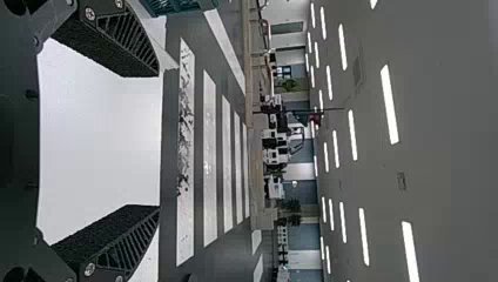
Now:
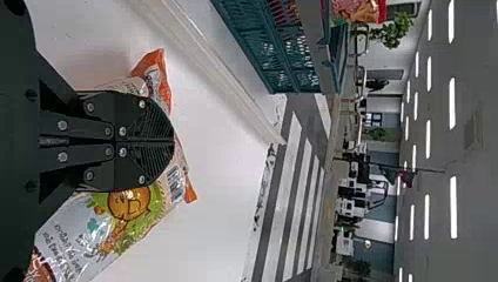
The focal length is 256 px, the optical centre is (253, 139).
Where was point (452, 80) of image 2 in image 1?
[340, 26]
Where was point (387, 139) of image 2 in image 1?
[297, 89]
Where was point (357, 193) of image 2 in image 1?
[279, 142]
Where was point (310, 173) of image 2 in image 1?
[232, 129]
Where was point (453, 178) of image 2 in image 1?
[350, 111]
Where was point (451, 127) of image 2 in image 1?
[344, 68]
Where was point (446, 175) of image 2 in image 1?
[345, 110]
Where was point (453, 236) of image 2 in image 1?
[355, 159]
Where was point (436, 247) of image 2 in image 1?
[346, 172]
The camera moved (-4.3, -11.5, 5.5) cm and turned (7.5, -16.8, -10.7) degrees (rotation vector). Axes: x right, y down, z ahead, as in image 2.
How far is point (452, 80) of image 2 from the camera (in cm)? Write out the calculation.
Match in image 1: (340, 26)
Lens distortion: small
Without the rotation = (340, 26) rotated by (-7.5, 16.8, 10.7) degrees = (449, 76)
Parallax in y = 76 - 80 = -4 px, too small to triangulate
Depth by eye ≈ 600.8 cm
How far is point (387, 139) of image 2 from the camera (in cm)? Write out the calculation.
Match in image 1: (297, 89)
Lens distortion: small
Without the rotation = (297, 89) rotated by (-7.5, 16.8, 10.7) degrees = (386, 137)
Parallax in y = 137 - 139 = -2 px, too small to triangulate
Depth by eye ≈ 1460.1 cm
